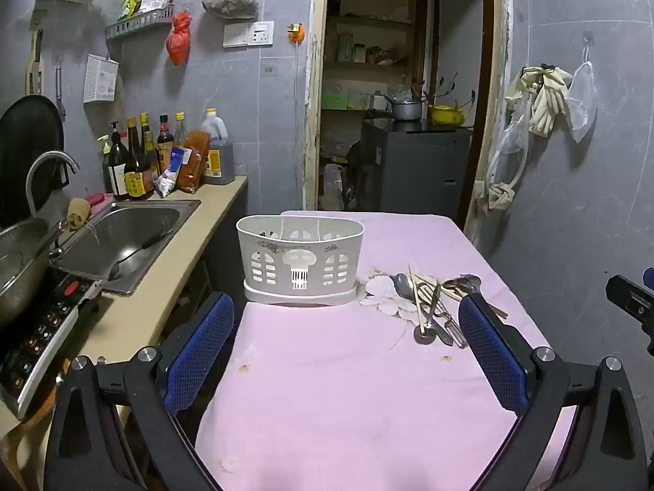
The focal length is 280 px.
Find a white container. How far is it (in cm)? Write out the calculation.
Position in the image: (299, 261)
Endpoints: (242, 259), (357, 260)
Apparent size = sqrt((357 - 242)^2 + (260 - 259)^2) = 115 px
Actual size: about 17.4 cm
Depth = focal length * actual size / apparent size = 280 * 17.4 / 115 = 42.4 cm
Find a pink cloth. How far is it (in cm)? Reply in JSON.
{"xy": [329, 399], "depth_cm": 28.2}
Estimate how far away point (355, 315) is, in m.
0.418
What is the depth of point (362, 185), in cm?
181.0
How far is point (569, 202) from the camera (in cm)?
71.5
